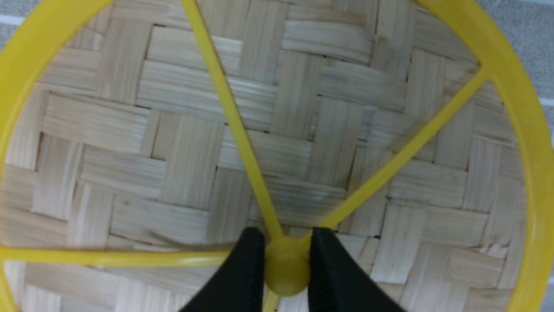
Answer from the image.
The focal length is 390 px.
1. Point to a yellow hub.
(285, 271)
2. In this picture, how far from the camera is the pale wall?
I'd need a view that shows the pale wall, and this one doesn't.
